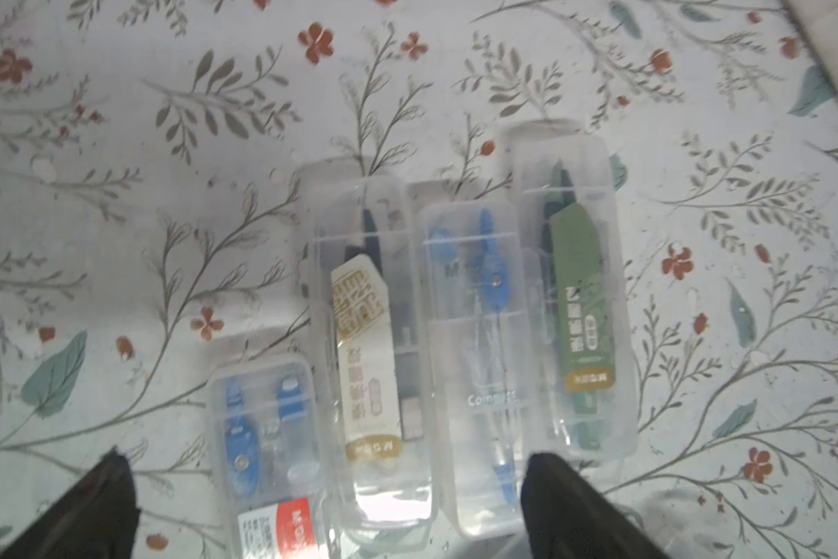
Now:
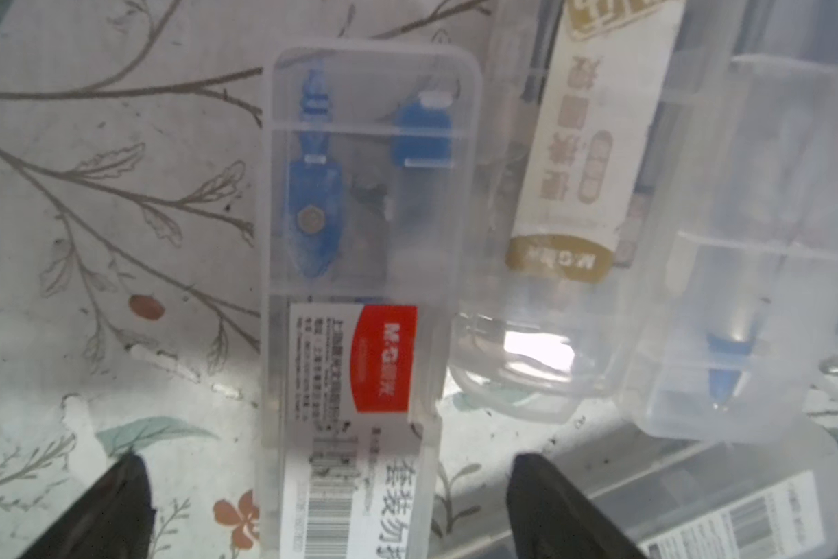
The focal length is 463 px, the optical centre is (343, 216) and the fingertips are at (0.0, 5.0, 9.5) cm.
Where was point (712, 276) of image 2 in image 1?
[479, 428]
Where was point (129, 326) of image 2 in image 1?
[147, 558]
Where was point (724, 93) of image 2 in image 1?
[435, 336]
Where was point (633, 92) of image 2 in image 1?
[380, 357]
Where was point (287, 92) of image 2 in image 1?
[218, 399]
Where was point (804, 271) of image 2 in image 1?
[522, 415]
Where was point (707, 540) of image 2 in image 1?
out of view
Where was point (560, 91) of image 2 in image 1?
[346, 366]
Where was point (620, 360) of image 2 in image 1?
[440, 496]
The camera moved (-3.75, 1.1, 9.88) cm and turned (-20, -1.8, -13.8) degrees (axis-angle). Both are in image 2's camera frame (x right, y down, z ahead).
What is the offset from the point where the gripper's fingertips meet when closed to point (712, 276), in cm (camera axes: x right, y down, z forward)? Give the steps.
In image 1: (479, 428)
Lens distortion: small
With the camera's turn undone = (479, 428) rotated by (20, 1.8, 13.8) degrees = (449, 280)
Shift in x = 449 - 712 = -263 px
Pixels from centre = 449 - 343 = 106 px
Depth = (focal length × move right - pixels from centre × move ahead) / shift = (463 × (-3.75) - 106 × 9.88) / (-263) = (-1736.25 - 1047.28) / (-263) = -2783.53 / (-263) = 10.6 cm
Right of the camera = (x - centre x) × depth / focal length = (712 - 343) × 10.6 / 463 = 8.4 cm
Down from the camera = (y - centre y) × depth / focal length = (276 - 216) × 10.6 / 463 = 1.4 cm
Offset = (right, down, depth) - fingertips = (8.4, 1.4, 10.6) - (0.0, 5.0, 9.5) = (8.4, -3.6, 1.1) cm
If I closed now, would that point be between the fingertips? no
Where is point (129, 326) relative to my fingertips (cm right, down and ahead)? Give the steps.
In image 1: (147, 558)
Lens distortion: small, but non-square pixels can throw off triangulation
Estimated depth ≈ 10.9 cm
Right of the camera ≈ -5.0 cm
Down from the camera ≈ 2.4 cm
Offset = (right, down, depth) - fingertips = (-5.0, 2.4, 10.9) - (0.0, 5.0, 9.5) = (-5.0, -2.6, 1.4) cm
If I closed now, would that point be between the fingertips? no
